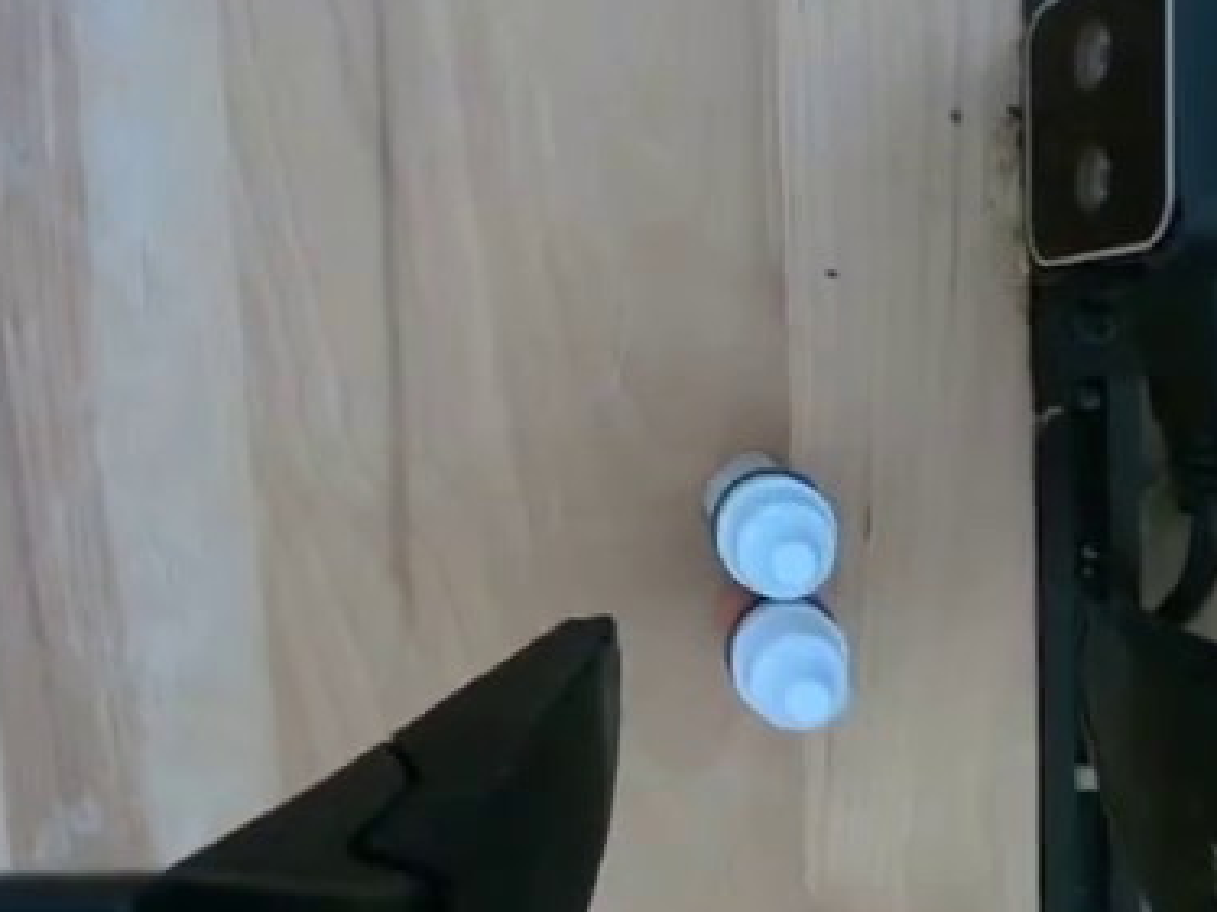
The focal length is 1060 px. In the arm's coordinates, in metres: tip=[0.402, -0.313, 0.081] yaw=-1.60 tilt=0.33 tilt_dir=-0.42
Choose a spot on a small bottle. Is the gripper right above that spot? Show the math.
Small bottle: pixel (770, 507)
Where the gripper would land: (788, 583)
Error right in the image: about -0.001 m
Error up in the image: about 0.009 m
Image right, in the arm's axes = (cos(yaw), sin(yaw)) = (cos(-1.60), sin(-1.60)) = (-0.029, -1.000)
Image up, in the arm's axes = (-sin(yaw), cos(yaw)) = (1.000, -0.029)
Move = error right * image right + error up * image up = -0.001 * (-0.029, -1.000) + 0.009 * (1.000, -0.029) = (0.009, 0.001) m
New position = tip + move = (0.402, -0.313) + (0.009, 0.001) = (0.411, -0.312) m
Distance to move = sqrt(0.009^2 + 0.001^2) = 0.009 m
Lined up (within 0.02 m)? 0.009 < 0.02, so yes
